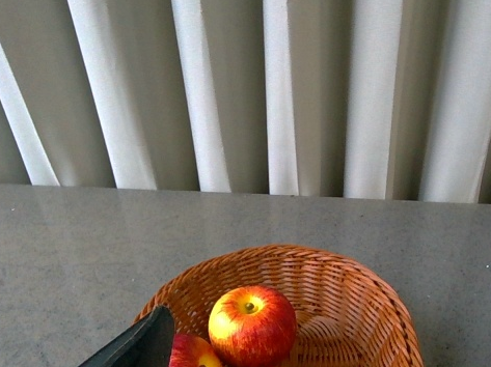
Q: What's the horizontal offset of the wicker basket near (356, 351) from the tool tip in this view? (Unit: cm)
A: 4.5 cm right
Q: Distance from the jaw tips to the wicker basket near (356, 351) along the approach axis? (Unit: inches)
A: 8.0 in
